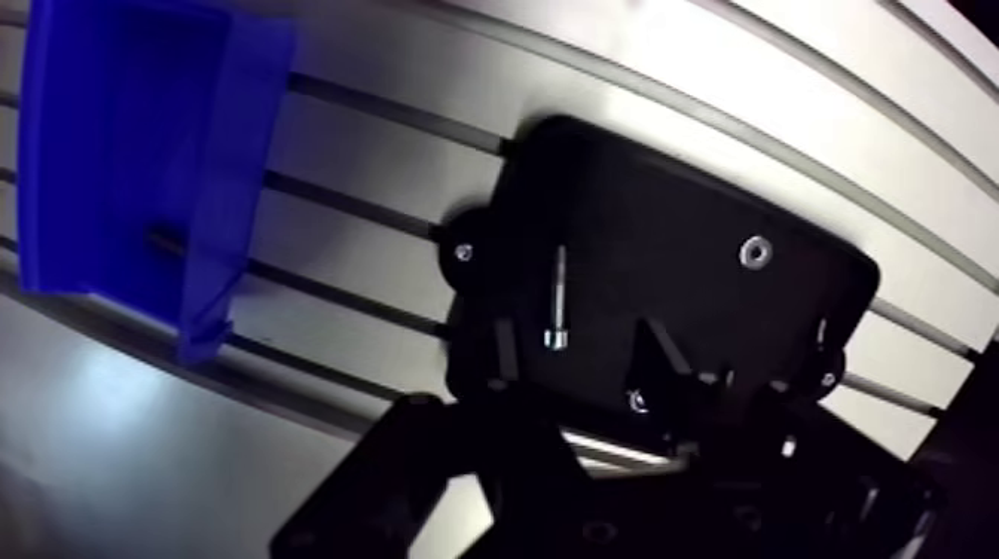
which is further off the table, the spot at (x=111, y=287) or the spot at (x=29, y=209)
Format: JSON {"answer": "spot at (x=29, y=209)"}
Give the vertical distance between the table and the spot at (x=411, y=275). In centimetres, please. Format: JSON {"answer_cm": 0.0}
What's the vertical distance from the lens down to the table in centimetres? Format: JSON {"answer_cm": 25.5}
